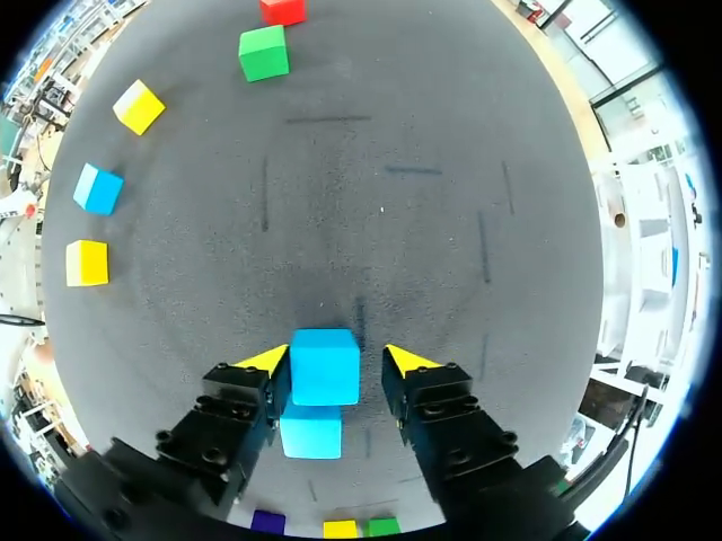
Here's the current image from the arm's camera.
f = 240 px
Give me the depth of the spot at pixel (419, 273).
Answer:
5.0 inches
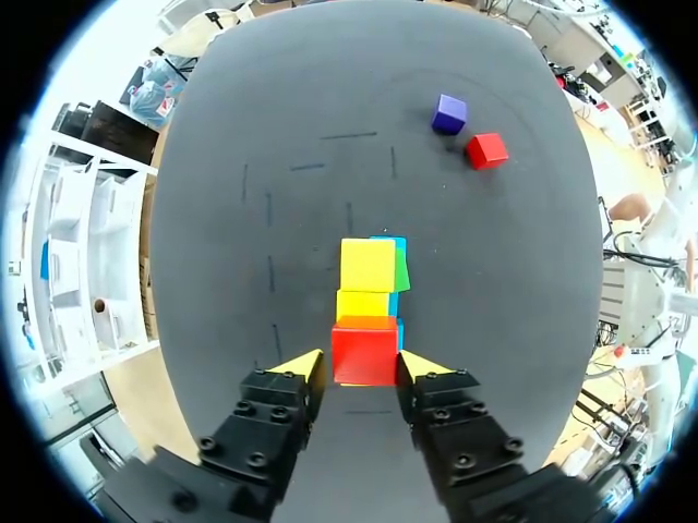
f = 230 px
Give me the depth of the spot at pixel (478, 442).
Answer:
1.7 inches
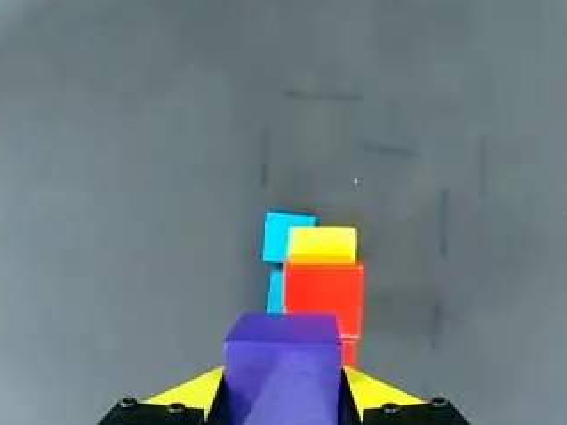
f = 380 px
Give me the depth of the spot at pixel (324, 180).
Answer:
10.0 inches
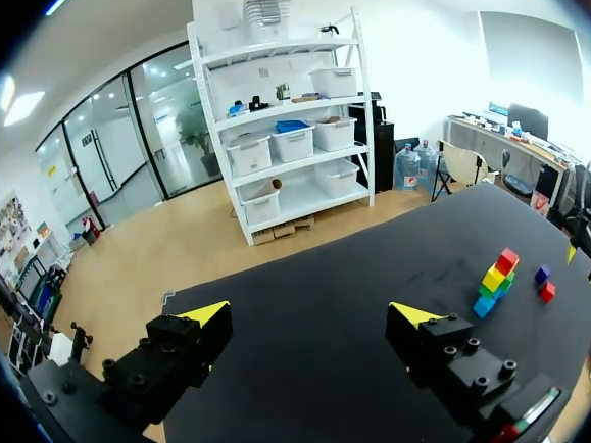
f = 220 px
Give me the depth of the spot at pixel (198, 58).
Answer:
37.1 inches
